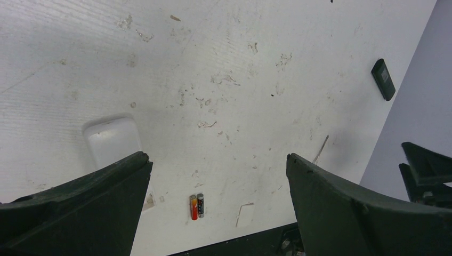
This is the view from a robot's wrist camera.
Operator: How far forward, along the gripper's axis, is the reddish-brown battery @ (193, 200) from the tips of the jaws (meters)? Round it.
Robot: about 0.06 meters
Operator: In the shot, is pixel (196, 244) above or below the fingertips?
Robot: below
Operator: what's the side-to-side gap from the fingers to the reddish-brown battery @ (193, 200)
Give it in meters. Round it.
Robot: left: 0.04 meters
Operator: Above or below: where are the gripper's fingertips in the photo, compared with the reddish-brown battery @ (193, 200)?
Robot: above
